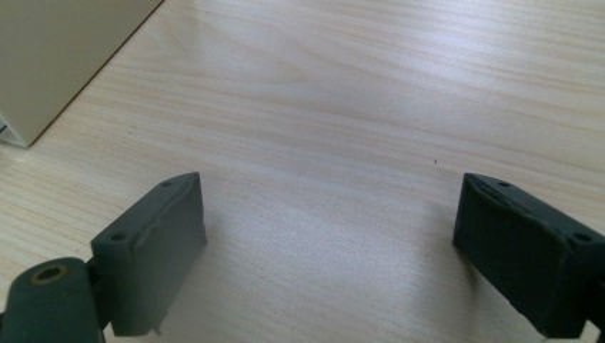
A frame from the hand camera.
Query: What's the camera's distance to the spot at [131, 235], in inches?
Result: Depth: 2.5in.
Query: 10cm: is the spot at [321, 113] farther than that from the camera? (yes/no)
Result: yes
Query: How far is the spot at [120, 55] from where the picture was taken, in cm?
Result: Roughly 18.6cm.
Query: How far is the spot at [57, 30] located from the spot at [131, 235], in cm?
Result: I get 15.3cm.
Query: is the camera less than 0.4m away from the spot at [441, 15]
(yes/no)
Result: yes
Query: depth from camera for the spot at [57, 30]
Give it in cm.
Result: Depth: 15.5cm.
